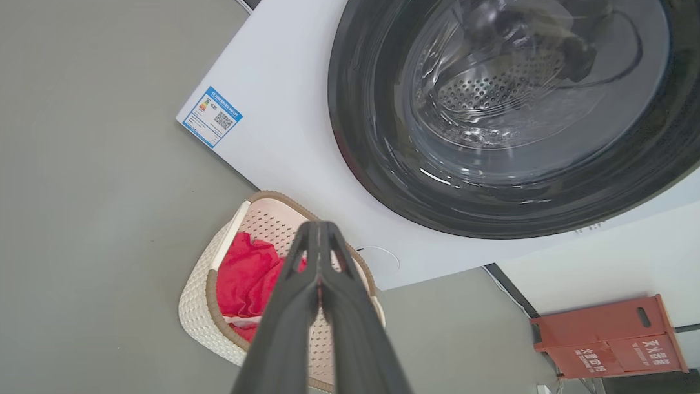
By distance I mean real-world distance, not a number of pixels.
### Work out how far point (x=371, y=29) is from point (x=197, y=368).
20.4 in

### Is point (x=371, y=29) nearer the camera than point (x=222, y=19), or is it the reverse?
Point (x=371, y=29)

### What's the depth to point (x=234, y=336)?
14.2 in

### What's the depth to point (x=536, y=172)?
19.7 in

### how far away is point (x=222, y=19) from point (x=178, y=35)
7.0 in

